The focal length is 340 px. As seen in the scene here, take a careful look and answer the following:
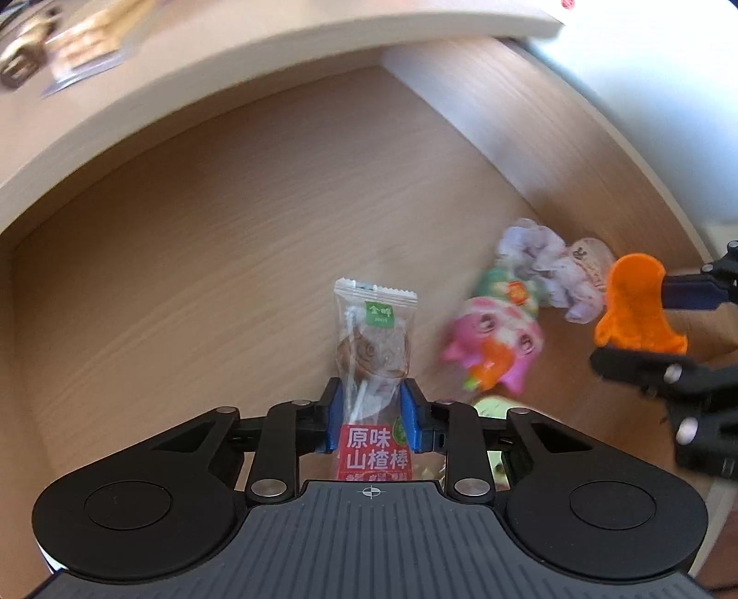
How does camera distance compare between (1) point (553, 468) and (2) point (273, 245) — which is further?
(2) point (273, 245)

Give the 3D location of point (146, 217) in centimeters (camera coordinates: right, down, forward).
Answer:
(-14.0, -5.5, 17.8)

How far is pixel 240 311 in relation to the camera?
169 millimetres

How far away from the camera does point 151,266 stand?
16.8cm

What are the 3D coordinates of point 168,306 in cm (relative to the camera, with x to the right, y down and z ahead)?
(-10.8, 0.0, 16.2)

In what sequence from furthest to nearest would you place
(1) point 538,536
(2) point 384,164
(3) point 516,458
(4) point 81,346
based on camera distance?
1. (2) point 384,164
2. (4) point 81,346
3. (3) point 516,458
4. (1) point 538,536

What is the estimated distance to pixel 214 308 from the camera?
0.547 ft

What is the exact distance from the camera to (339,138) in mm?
216

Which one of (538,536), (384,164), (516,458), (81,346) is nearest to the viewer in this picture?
(538,536)

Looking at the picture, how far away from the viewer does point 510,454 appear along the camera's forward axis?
8.4cm

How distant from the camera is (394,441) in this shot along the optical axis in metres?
0.122

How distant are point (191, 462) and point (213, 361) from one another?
104mm

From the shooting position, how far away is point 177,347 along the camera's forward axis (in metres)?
0.157

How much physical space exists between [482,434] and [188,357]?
14.3 centimetres

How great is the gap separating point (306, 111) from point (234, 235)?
11.4cm

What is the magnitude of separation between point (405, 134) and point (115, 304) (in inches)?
8.66

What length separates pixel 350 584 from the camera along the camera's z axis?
38 mm

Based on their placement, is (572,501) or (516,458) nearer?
(572,501)

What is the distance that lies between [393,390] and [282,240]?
0.105 metres

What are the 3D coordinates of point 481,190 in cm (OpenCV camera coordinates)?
(7.5, -8.0, 22.1)

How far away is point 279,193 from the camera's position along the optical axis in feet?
0.645
